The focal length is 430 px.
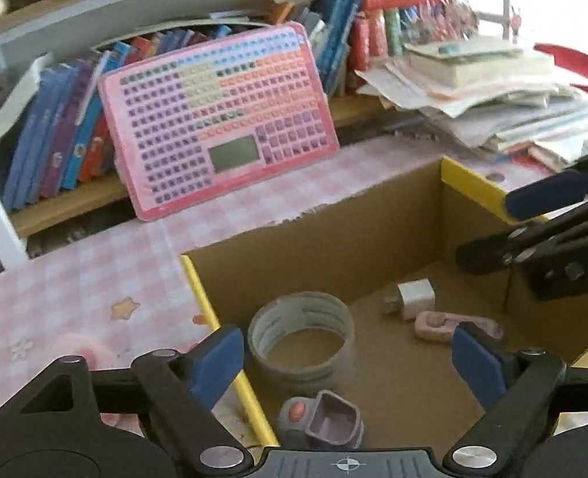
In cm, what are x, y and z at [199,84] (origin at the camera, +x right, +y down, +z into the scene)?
(-13.7, -21.5, 57.3)

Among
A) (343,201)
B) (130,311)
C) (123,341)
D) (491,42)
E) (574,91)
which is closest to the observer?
(343,201)

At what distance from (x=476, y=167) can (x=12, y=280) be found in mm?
679

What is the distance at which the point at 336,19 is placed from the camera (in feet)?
2.164

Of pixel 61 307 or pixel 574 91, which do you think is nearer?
pixel 61 307

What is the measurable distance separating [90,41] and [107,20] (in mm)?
48

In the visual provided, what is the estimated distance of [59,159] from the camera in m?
0.588

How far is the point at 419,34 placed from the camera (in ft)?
2.305

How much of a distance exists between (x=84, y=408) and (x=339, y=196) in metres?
0.501

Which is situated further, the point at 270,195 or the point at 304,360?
the point at 270,195

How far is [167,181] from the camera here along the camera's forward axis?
0.578 m

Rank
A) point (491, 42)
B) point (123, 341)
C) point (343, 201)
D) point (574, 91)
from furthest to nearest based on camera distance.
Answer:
point (491, 42) > point (574, 91) > point (123, 341) > point (343, 201)

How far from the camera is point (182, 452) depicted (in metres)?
0.065

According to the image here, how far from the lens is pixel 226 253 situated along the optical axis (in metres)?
0.315

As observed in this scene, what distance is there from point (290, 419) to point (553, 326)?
0.693 ft

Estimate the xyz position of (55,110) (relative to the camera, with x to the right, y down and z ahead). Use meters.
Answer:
(-0.362, -0.185, 0.556)

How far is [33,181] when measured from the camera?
0.588m

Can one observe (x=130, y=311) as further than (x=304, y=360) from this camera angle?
Yes

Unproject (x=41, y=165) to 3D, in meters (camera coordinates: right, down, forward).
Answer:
(-0.396, -0.108, 0.583)

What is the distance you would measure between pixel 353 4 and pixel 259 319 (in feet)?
1.843

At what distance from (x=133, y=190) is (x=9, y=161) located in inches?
9.31

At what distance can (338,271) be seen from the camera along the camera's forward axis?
0.370 m

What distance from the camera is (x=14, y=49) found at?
62.0cm
